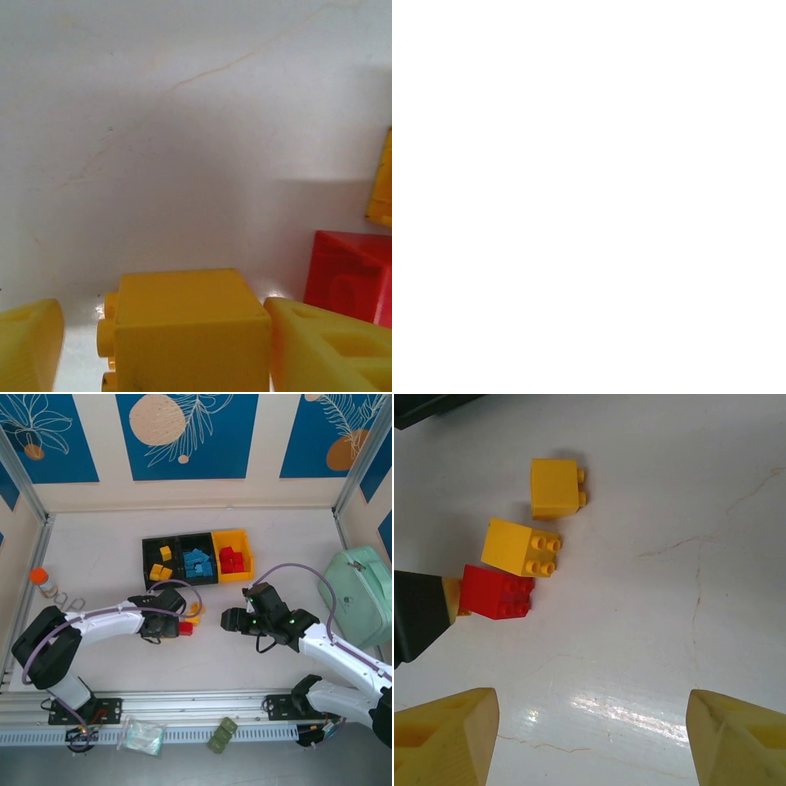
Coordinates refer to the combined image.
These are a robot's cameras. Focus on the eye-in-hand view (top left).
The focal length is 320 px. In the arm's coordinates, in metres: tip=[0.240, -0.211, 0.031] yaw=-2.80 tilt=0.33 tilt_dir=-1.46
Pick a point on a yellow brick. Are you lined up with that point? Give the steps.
Yellow brick: at (188, 326)
Where the gripper would land: (160, 314)
Offset right in the image ≈ 0.004 m
Offset up in the image ≈ 0.006 m, ignoring height (the point only appears below the landing spot because of the viewpoint)
Image right, in the arm's axes = (cos(yaw), sin(yaw)) = (cos(-2.80), sin(-2.80)) = (-0.942, -0.335)
Image up, in the arm's axes = (-sin(yaw), cos(yaw)) = (0.335, -0.942)
Move = offset right * image right + offset up * image up = 0.004 * (-0.942, -0.335) + 0.006 * (0.335, -0.942) = (-0.002, -0.007) m
Target = tip + move = (0.240, -0.211) + (-0.002, -0.007) = (0.238, -0.218) m
Length of the move = sqrt((-0.002)^2 + (-0.007)^2) = 0.007 m
Lined up (within 0.02 m)? 0.007 < 0.02, so yes
